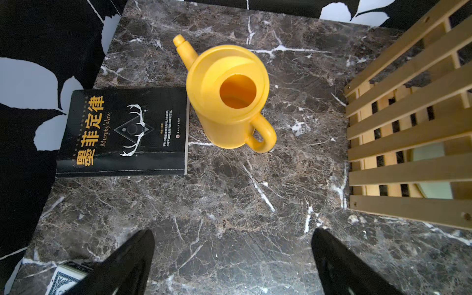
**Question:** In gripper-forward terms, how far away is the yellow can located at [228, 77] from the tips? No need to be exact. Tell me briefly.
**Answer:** 0.14m in the pointing direction.

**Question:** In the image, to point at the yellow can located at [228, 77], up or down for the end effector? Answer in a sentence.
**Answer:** Shift up, then it points at the yellow can located at [228, 77].

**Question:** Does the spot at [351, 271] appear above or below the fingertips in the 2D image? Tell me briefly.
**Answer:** The spot at [351, 271] appears below the fingertips in the 2D image.

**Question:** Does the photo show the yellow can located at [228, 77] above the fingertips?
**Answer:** Yes.

